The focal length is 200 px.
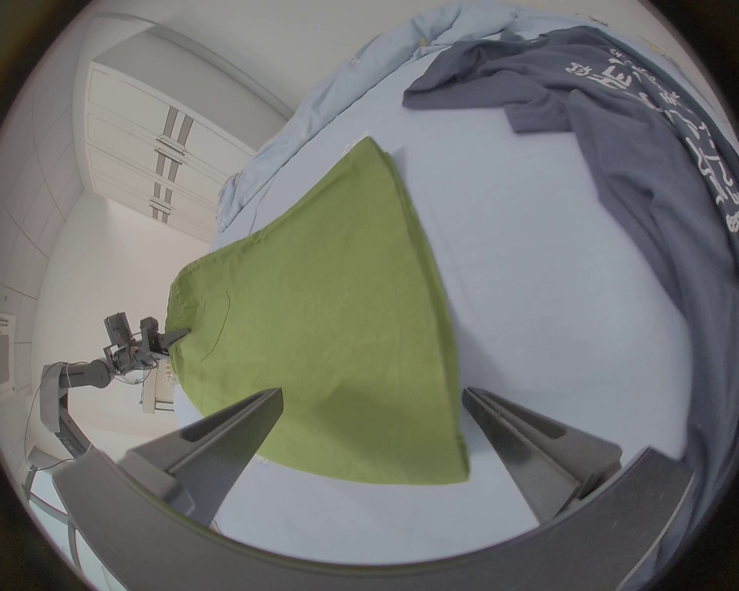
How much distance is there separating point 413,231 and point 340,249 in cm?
6.1

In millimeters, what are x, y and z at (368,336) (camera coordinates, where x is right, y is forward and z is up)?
(0, 116, -24)

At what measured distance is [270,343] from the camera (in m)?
0.17

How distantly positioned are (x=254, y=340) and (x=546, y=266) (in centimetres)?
25.3

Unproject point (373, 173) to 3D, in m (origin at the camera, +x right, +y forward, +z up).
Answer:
(0.004, 0.166, 0.113)

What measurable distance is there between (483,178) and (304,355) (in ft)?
0.60

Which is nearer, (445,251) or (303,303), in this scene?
(445,251)

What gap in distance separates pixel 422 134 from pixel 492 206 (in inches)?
5.05

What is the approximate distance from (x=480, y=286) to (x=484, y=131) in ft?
0.46

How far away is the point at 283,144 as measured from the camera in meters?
0.47

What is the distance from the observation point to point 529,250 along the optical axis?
8.5cm

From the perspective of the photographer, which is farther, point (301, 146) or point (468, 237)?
point (301, 146)

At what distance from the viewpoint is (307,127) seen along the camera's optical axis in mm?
400

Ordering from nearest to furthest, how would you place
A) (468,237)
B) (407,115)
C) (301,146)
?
(468,237) → (407,115) → (301,146)

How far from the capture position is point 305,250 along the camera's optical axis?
184mm

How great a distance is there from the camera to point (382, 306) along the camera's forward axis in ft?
0.39

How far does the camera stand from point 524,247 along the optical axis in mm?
87

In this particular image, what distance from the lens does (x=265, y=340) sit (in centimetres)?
18.3

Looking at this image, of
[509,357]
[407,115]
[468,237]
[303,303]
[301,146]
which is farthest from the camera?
[301,146]

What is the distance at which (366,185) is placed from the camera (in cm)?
16.8

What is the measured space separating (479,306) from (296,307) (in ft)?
0.45

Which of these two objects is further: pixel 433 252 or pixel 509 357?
pixel 433 252

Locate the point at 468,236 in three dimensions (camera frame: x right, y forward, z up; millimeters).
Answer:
(60, 109, 36)
